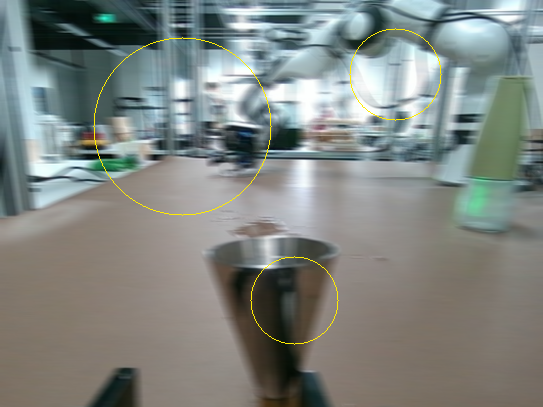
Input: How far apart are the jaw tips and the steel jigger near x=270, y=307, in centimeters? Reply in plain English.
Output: Roughly 5.9 centimetres.
